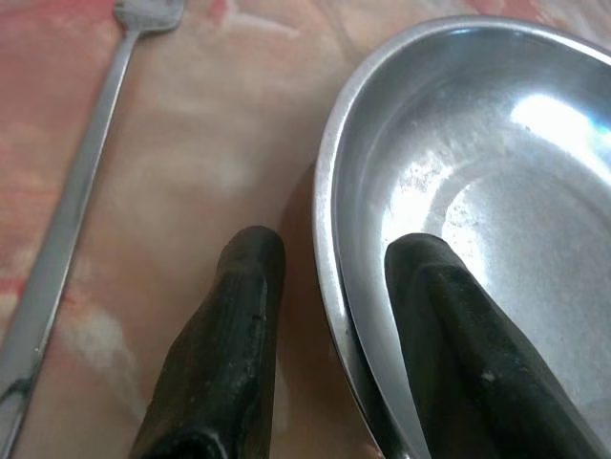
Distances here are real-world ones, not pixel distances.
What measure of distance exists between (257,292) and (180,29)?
4.95 inches

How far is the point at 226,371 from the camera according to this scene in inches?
2.24

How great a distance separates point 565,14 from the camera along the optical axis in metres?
0.24

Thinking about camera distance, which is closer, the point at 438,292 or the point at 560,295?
the point at 438,292

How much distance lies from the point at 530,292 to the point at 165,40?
16.5 cm

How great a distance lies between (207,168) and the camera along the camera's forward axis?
129 mm

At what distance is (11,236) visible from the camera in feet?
0.34

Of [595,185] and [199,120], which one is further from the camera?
[595,185]

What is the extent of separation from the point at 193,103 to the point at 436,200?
3.79 inches

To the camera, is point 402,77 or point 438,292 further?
point 402,77

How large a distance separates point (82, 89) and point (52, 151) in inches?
1.01

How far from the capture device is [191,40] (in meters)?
0.15

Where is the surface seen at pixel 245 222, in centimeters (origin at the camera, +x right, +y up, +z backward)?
(-2.0, 0.3, -12.4)

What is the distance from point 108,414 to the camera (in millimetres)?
94

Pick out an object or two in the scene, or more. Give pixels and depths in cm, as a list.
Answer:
- fork (71, 201): 11.1 cm

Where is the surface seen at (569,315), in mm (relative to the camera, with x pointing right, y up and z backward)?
(96, -31, -143)

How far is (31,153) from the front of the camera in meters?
0.11

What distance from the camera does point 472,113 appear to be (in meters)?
0.16
